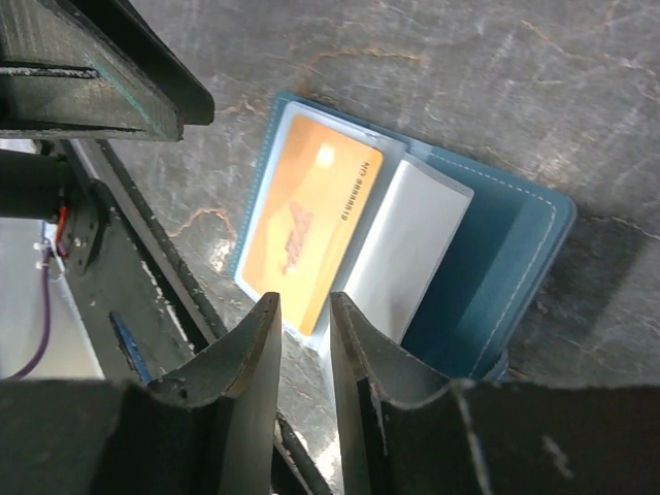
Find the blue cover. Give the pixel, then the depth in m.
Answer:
(503, 268), 0.119 m

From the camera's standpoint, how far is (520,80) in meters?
0.151

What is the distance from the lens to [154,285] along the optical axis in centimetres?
31.4

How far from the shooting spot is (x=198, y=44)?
283 mm

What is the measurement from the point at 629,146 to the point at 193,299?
24.7 cm

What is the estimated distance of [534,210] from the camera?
0.387 ft

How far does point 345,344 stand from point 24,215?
1.351ft

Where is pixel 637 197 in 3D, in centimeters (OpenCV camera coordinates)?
(8.7, -1.4, 12.9)

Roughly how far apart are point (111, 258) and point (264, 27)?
22.7 cm

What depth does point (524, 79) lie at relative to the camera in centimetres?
15.0

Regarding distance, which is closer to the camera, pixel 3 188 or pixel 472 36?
pixel 472 36

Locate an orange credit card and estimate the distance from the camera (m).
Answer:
(312, 222), 0.188 m

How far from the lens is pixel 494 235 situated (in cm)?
12.2

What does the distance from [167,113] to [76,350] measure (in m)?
0.335

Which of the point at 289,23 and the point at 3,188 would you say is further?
the point at 3,188

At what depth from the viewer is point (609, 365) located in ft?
0.436

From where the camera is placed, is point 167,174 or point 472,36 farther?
point 167,174

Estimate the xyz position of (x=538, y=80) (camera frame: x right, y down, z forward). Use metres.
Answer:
(0.068, -0.054, 0.147)

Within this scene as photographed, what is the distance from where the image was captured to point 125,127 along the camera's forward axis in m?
0.169

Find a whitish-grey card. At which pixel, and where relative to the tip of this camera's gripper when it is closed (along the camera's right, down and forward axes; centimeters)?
[405,248], offset (3.1, -1.8, -1.4)
